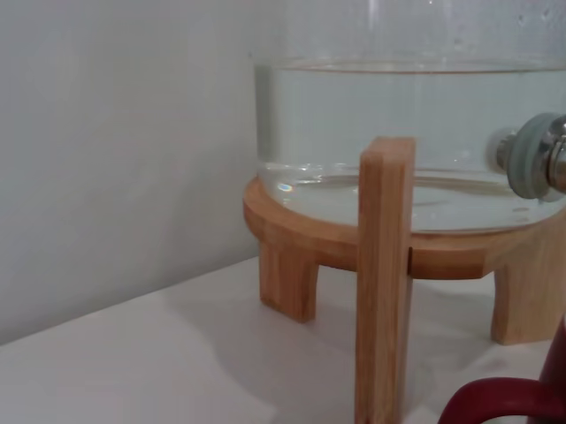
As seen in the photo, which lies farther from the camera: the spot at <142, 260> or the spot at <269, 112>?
the spot at <142, 260>
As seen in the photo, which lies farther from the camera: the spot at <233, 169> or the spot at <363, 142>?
the spot at <233, 169>
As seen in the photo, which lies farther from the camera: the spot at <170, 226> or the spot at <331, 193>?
the spot at <170, 226>
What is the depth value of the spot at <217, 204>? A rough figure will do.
approximately 17 inches
